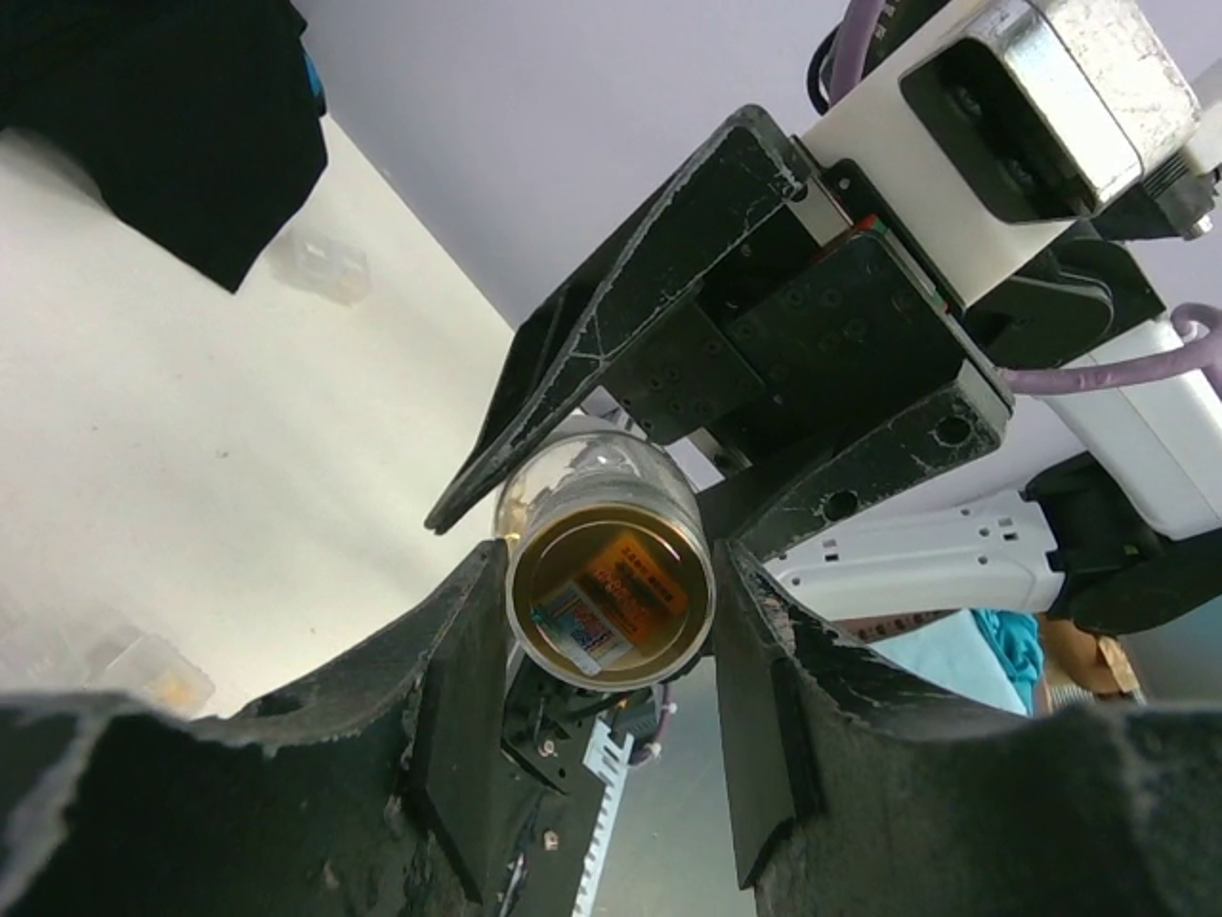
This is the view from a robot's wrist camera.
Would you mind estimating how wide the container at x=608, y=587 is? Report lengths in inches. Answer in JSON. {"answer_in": 1.4}
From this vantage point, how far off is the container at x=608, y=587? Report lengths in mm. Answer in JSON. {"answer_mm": 137}
